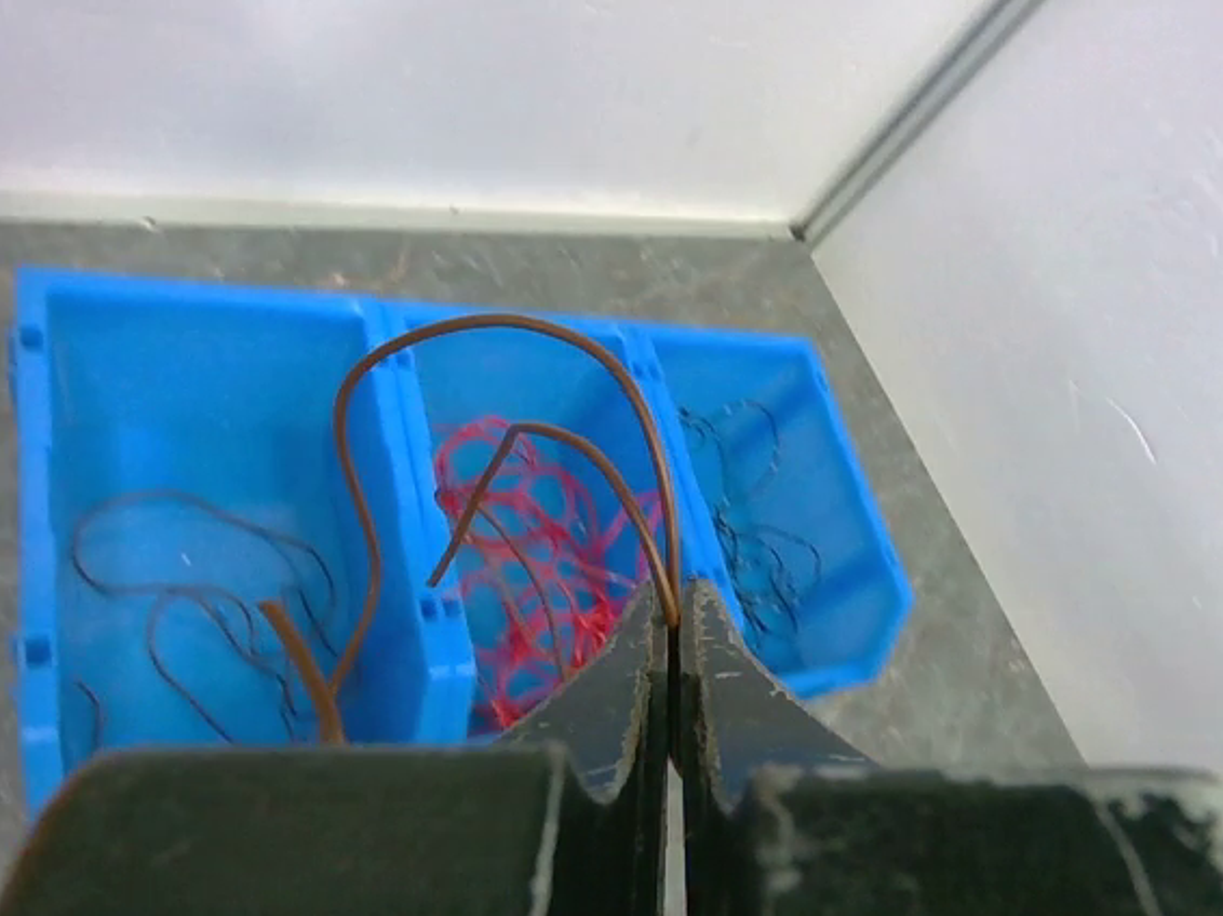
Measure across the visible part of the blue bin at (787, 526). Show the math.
True size: about 24.8 cm
Opposite edges: (700, 332), (842, 685)
Size in the image = sqrt((842 - 700)^2 + (685 - 332)^2) = 380 px
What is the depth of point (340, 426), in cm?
45.4
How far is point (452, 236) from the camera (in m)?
0.636
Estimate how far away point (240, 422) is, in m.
0.472
